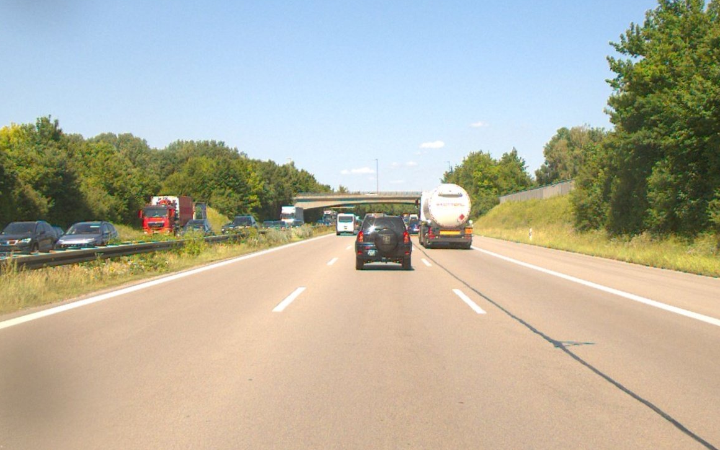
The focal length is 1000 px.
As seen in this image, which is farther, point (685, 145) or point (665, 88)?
point (665, 88)

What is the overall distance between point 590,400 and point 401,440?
87.6 inches

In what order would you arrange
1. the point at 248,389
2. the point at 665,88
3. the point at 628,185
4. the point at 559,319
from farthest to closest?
the point at 628,185 > the point at 665,88 > the point at 559,319 > the point at 248,389

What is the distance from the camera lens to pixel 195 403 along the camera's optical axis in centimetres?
836

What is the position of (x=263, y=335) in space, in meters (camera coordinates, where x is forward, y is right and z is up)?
(13.36, -1.28, -1.40)

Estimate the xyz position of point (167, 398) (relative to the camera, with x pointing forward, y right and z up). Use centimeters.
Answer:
(866, -165, -142)

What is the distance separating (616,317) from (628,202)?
42742mm

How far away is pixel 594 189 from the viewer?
64679 mm

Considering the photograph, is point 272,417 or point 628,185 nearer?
point 272,417

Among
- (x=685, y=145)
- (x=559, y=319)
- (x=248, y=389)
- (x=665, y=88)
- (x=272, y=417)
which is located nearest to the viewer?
(x=272, y=417)

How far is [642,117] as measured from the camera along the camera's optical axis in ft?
179

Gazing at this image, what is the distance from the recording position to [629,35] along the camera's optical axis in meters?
51.5

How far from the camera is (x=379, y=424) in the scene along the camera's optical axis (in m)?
7.49

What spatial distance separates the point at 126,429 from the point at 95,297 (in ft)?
42.4

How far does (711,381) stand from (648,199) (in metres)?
42.9

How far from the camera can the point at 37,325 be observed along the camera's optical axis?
1446 cm

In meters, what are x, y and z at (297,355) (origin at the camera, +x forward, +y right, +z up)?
(11.38, -0.70, -1.41)

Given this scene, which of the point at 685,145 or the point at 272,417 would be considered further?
the point at 685,145

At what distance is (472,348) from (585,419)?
426 cm

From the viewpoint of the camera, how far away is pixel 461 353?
38.2 ft

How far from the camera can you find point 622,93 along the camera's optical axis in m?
56.7

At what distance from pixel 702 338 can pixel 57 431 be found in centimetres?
902

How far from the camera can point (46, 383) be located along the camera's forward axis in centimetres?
950
